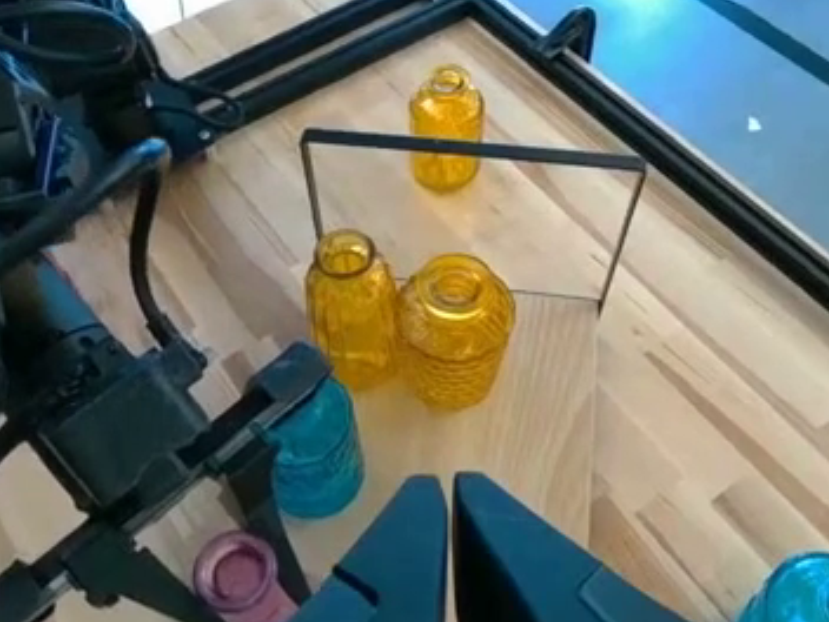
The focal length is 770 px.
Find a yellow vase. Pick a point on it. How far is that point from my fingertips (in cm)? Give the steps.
Where the fingertips would meet: at (445, 505), depth ≈ 10.9 cm
Yellow vase: at (455, 295), depth ≈ 43.7 cm
Forward = object depth - fingertip depth = 43.7 - 10.9 = 32.8 cm
Right of the fingertips ≈ 3.7 cm
Down from the fingertips ≈ -6.4 cm
Total distance = √(forward² + right² + down²) = √(32.8² + 3.7² + (-6.4)²) = 33.6 cm
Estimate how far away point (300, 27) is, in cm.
77.2
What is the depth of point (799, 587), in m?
0.400
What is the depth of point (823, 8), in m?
2.043
